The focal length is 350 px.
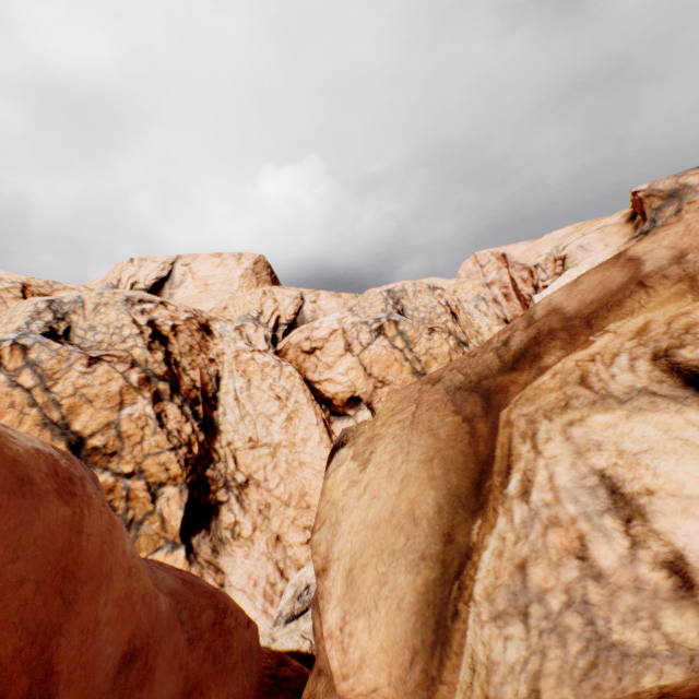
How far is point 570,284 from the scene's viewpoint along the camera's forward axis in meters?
6.97

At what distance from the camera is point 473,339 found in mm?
40781

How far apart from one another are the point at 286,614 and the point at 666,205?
41.6 metres

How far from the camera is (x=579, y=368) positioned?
5.34m

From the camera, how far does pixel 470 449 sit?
4.70m

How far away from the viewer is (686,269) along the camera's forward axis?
552 cm

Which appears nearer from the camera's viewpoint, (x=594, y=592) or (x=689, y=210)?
(x=594, y=592)

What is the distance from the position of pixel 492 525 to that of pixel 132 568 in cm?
480

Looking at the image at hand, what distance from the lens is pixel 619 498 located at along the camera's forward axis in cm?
307

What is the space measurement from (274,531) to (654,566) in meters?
24.8

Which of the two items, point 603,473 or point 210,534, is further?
point 210,534

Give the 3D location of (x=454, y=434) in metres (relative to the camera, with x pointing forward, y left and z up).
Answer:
(5.07, -1.53, -1.23)

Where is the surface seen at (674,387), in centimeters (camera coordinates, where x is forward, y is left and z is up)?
(401, -373, -43)

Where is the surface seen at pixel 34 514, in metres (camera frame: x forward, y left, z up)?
(3.48, 3.14, -1.65)

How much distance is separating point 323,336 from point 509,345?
95.5 ft

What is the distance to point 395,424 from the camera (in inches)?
232

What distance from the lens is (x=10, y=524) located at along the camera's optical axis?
3.21m

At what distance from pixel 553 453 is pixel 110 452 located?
77.4ft

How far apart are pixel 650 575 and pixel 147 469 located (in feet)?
78.9

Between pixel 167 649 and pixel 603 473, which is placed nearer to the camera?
pixel 603 473

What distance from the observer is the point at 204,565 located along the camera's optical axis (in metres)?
20.7

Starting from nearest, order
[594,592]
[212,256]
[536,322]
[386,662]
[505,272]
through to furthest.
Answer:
[594,592] → [386,662] → [536,322] → [505,272] → [212,256]

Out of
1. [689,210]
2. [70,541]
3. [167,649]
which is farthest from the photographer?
[689,210]
